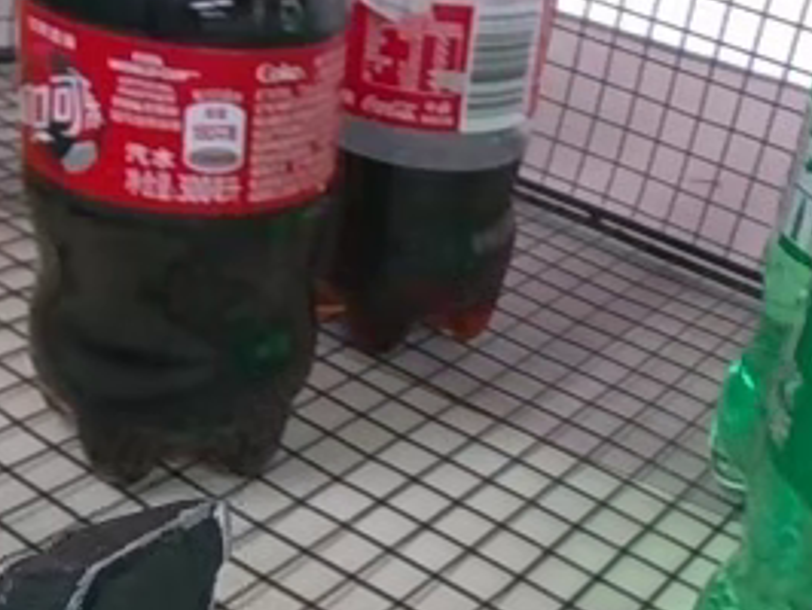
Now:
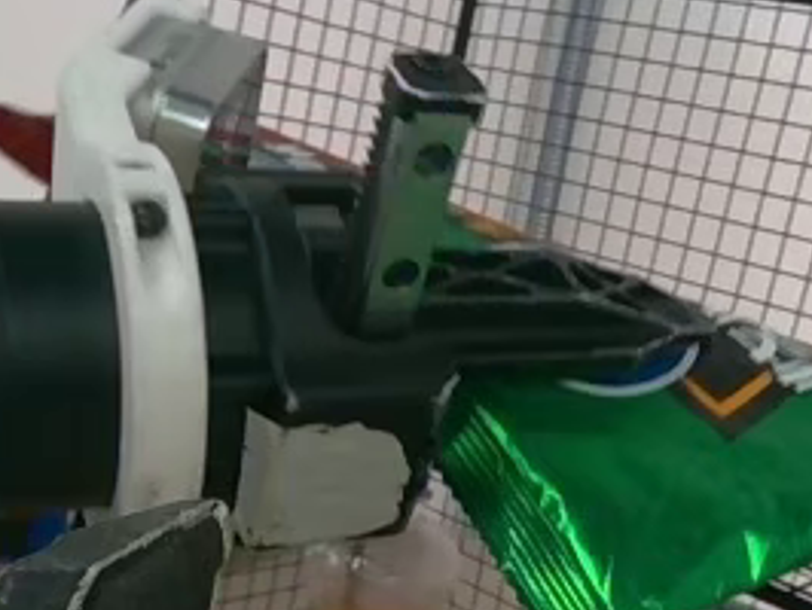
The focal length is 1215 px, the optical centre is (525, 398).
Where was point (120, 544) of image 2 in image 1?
on the gripper
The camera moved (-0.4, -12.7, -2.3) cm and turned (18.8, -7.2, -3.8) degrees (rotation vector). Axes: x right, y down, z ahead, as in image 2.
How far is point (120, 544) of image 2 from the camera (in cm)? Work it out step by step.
In image 1: it moves with the camera, so can't triangulate
Depth by eye: about 8.5 cm
